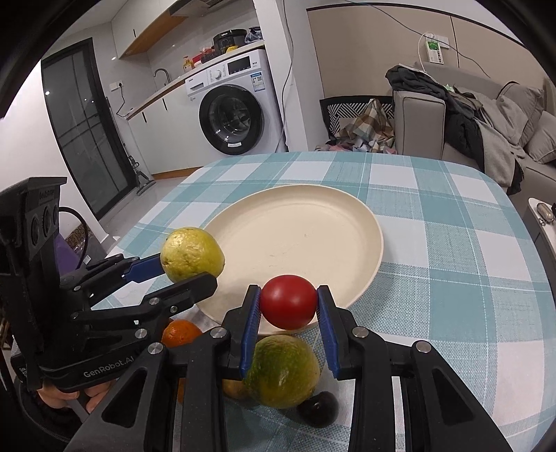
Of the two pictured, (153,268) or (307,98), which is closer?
(153,268)

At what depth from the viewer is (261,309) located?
0.112m

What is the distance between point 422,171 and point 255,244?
29.9 cm

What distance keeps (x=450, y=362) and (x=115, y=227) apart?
2.218 m

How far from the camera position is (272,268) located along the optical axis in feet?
0.687

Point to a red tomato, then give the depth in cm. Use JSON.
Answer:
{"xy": [288, 302], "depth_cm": 10.5}

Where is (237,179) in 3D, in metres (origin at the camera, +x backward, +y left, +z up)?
(-0.392, 0.098, 0.117)

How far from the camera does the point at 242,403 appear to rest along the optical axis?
120 millimetres

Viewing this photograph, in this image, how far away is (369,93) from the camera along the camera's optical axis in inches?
46.51

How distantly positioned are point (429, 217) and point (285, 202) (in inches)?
7.37

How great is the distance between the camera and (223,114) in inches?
48.48

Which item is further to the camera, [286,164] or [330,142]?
[330,142]

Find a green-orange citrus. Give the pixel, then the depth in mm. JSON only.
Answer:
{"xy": [281, 370], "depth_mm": 95}

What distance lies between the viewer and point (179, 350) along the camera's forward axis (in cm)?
7.1

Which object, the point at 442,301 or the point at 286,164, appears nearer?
the point at 442,301

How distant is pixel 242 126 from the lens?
136.3 cm

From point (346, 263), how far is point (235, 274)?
11.1 centimetres

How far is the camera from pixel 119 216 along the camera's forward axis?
167.2 centimetres

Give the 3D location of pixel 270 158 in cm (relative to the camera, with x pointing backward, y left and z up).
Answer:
(-44.3, 3.9, 17.9)
